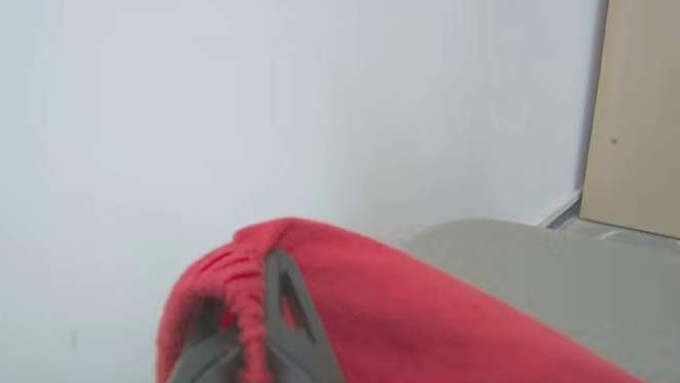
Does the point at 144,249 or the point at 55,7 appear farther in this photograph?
the point at 144,249

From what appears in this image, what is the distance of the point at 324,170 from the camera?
61.0 cm

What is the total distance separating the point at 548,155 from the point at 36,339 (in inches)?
40.12

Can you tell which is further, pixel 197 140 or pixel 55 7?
pixel 197 140

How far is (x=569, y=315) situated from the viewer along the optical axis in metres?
0.46

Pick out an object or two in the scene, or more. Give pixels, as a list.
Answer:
- red elastic hem (250, 313)

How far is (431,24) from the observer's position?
2.389 ft

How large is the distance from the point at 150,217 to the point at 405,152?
1.313 feet

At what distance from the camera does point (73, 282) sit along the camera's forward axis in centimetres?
39.1

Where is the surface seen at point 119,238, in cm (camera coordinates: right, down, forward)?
(-19.7, 4.2, 41.9)

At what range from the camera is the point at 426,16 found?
0.72m

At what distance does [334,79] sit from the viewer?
1.970 feet

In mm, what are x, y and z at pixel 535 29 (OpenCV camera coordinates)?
(341, -288, 973)

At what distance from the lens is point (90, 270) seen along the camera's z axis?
401 millimetres

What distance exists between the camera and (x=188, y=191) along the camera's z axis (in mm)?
468

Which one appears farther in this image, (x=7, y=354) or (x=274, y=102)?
(x=274, y=102)

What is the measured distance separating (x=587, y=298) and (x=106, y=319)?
17.17 inches

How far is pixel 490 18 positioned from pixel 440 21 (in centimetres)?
14.1
